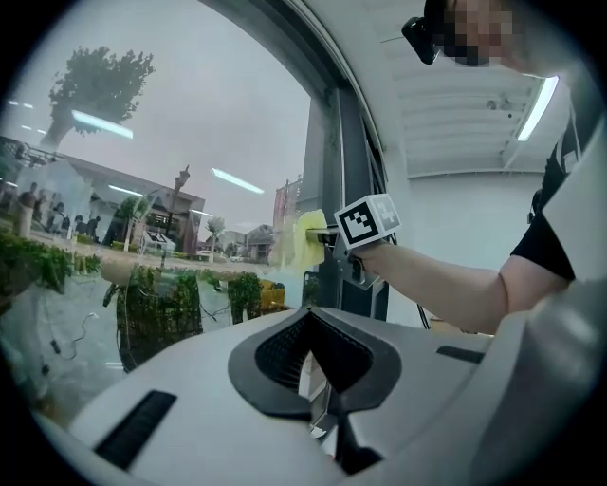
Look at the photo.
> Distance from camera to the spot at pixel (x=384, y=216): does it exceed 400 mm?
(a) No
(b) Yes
(a)
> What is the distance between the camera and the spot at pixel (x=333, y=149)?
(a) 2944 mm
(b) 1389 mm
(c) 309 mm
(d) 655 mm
(d)
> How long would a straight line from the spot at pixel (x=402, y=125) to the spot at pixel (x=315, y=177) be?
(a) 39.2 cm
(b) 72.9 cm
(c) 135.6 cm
(c)
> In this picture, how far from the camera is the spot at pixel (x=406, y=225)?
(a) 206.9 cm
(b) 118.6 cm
(b)
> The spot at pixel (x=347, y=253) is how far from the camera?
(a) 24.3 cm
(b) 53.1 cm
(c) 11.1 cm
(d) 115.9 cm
(a)
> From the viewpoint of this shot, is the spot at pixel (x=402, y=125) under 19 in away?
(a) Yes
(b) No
(b)
